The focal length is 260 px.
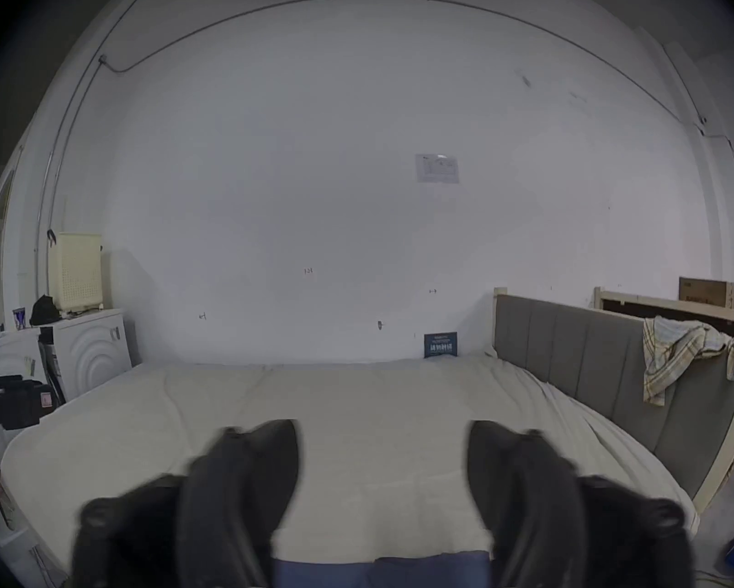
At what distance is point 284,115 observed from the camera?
3.911 ft

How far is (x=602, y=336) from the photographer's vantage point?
482mm

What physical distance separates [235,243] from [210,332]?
1.669 ft

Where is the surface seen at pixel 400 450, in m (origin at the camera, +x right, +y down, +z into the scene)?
(0.076, 0.372, 0.540)

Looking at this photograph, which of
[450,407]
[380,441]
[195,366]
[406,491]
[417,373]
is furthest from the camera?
[195,366]

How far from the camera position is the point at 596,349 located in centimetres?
49.8

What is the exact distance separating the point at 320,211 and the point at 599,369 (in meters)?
1.280

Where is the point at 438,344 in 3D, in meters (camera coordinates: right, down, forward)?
(0.365, 0.257, 1.283)

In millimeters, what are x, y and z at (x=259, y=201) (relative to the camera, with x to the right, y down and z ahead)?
(-556, -483, 1229)

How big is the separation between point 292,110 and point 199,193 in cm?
69.1

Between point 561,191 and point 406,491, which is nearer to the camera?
point 406,491

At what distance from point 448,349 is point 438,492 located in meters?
0.944

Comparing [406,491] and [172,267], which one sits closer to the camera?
[406,491]

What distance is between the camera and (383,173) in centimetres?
122.5

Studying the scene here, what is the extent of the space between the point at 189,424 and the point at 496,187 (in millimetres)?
1700

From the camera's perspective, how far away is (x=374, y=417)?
0.705 meters

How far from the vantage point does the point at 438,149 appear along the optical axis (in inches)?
47.88

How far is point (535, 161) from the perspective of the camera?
47.89 inches

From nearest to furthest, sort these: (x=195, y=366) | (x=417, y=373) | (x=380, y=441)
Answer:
1. (x=380, y=441)
2. (x=417, y=373)
3. (x=195, y=366)

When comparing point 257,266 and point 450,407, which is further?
point 257,266

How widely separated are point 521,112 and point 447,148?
64.9 cm

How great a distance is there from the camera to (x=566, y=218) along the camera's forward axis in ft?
4.076

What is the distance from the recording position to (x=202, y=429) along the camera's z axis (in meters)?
0.595
